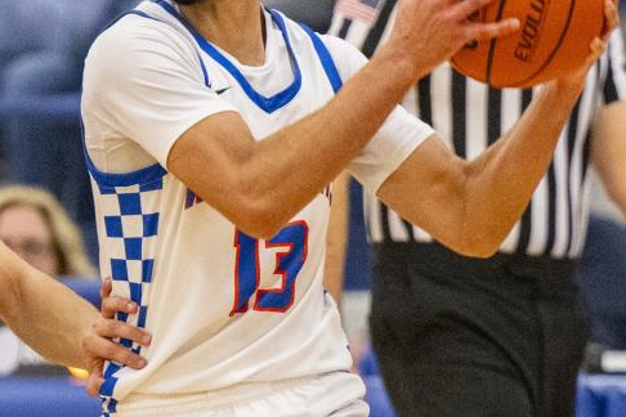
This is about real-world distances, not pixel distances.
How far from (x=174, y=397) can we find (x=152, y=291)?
8.3 inches

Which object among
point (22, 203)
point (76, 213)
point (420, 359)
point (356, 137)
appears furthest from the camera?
point (76, 213)

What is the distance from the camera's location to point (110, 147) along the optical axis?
723cm

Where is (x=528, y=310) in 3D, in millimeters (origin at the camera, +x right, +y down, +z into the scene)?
(503, 239, 8907)

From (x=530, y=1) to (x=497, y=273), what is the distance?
1.85 metres

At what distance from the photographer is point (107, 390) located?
287 inches

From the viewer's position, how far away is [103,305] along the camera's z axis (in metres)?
7.25

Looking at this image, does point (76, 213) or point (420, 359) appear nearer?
point (420, 359)

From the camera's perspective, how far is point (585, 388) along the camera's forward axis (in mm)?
9914

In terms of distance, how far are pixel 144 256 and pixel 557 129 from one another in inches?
33.1

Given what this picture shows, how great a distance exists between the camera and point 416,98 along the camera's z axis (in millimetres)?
9093

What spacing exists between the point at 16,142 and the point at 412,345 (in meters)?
6.57

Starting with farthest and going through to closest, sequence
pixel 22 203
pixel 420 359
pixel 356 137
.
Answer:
pixel 22 203, pixel 420 359, pixel 356 137

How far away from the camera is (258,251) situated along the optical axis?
7215 millimetres

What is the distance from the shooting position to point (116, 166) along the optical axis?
7.26m

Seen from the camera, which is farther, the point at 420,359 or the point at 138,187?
the point at 420,359

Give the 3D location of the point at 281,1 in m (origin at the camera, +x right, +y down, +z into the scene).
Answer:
(-0.12, -0.81, 15.00)

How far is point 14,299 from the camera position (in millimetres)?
7863

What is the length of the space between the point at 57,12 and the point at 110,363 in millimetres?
7995

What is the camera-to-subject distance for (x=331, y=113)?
6672 mm

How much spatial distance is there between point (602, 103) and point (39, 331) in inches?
85.9

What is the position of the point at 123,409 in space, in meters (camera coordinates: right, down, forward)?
(-0.36, 0.38, 7.26)

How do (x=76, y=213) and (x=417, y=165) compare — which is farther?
(x=76, y=213)
